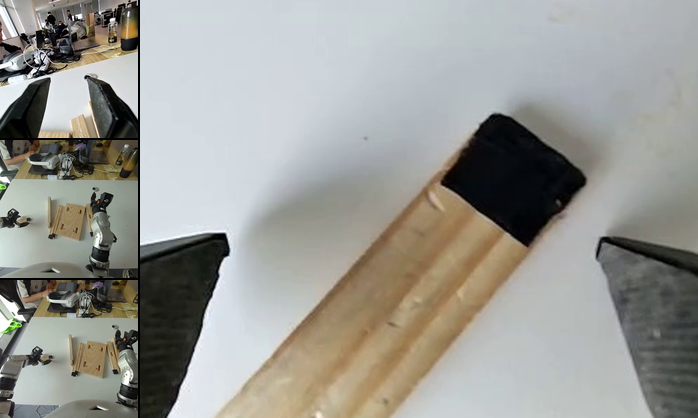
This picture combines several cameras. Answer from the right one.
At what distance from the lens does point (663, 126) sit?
10.5 centimetres

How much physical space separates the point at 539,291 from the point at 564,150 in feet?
0.114

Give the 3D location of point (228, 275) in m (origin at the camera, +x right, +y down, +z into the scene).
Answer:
(-0.046, 0.016, 0.101)

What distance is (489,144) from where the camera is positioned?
9.9cm

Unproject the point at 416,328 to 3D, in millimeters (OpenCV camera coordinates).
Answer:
(-1, 27, 93)

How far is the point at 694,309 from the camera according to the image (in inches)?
2.64

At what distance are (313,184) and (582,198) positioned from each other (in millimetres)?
66

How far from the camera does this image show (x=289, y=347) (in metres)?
0.093

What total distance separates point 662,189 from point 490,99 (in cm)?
4.6

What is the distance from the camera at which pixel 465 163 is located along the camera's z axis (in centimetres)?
9.8

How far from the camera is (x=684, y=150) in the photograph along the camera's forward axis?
104 mm

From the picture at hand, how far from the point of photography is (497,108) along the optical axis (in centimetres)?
10.6

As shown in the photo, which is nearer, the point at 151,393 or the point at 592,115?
the point at 151,393

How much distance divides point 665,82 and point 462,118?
0.050 meters

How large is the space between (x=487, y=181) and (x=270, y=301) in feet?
0.193

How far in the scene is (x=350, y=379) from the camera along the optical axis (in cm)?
9.1

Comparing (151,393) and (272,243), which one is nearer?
(151,393)

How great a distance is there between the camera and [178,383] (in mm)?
76

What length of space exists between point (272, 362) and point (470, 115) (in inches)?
2.95

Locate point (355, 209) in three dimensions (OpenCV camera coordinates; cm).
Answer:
(-1.6, 0.0, 10.3)
